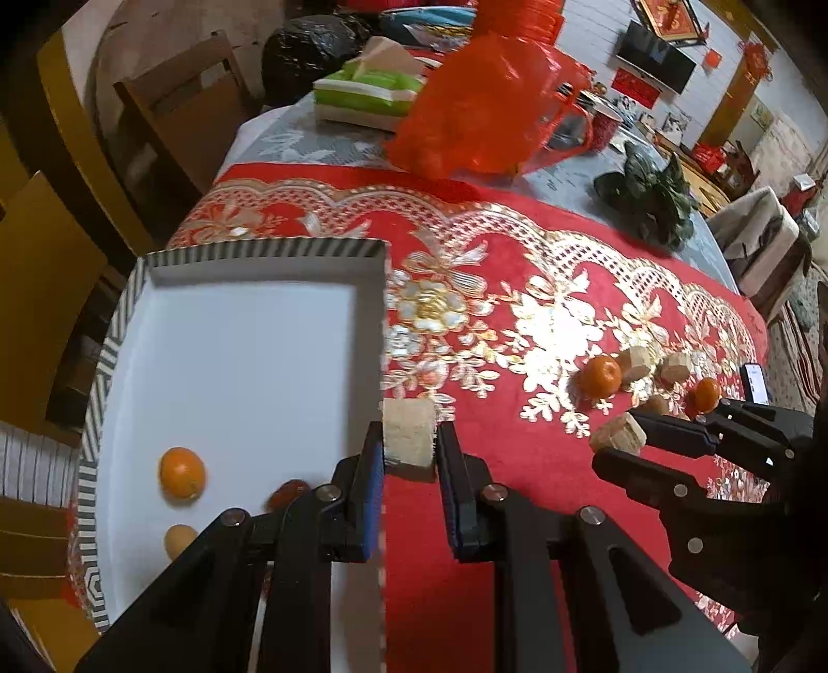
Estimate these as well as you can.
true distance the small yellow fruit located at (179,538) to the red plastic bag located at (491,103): 417 millimetres
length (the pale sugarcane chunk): 30 millimetres
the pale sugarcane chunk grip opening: 18 millimetres
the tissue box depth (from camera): 306 millimetres
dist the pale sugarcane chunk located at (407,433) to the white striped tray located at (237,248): 199 millimetres
